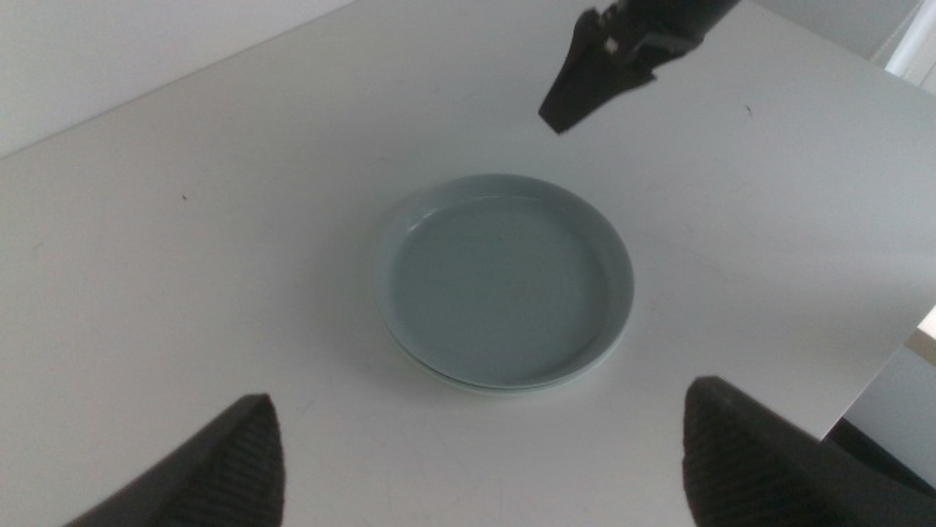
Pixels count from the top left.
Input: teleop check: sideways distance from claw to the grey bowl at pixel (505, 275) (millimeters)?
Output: 24 to the right
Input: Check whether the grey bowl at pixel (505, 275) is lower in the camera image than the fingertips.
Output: no
